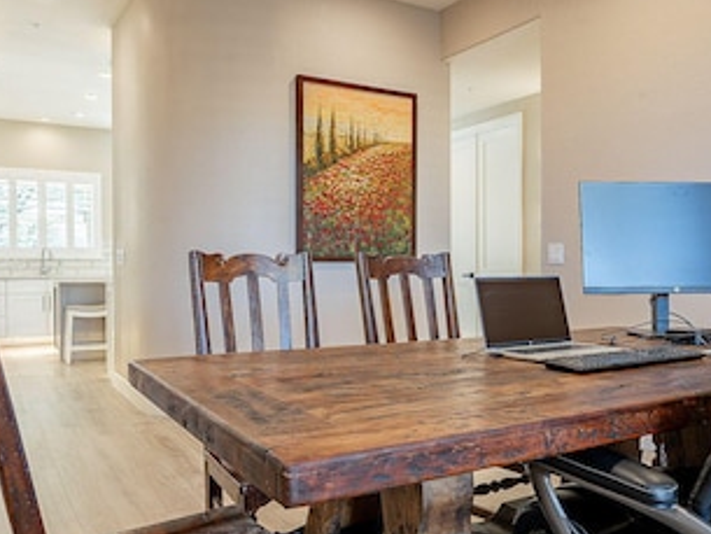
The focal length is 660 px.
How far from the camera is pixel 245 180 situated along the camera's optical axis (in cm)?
443

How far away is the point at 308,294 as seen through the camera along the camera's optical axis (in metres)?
2.38

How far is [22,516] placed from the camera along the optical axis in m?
0.95

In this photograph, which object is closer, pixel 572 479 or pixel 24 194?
pixel 572 479

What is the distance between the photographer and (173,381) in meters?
1.51

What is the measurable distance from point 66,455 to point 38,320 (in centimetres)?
597

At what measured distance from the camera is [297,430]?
104 cm

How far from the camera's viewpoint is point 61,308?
721 cm

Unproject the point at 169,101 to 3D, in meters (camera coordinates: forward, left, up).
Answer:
(4.45, 1.19, 1.08)

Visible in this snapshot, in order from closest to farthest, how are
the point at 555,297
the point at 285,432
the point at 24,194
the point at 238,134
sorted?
the point at 285,432, the point at 555,297, the point at 238,134, the point at 24,194

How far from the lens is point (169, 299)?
4416 mm

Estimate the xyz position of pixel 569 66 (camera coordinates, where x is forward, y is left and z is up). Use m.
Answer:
(3.91, -1.32, 1.22)

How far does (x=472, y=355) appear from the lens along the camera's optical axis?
1.85 meters

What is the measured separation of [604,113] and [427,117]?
1632mm

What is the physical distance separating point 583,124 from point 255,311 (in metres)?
2.53

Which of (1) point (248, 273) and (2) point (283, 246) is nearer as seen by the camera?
(1) point (248, 273)

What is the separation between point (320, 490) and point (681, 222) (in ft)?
5.50

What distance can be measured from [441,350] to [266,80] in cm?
301

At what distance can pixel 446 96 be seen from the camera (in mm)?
5163

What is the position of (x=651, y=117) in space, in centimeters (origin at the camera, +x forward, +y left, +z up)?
(340, -160, 80)

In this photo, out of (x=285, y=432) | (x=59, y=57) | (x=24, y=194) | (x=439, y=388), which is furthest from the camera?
(x=24, y=194)

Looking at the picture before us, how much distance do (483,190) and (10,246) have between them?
20.5ft

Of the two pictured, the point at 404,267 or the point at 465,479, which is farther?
the point at 404,267
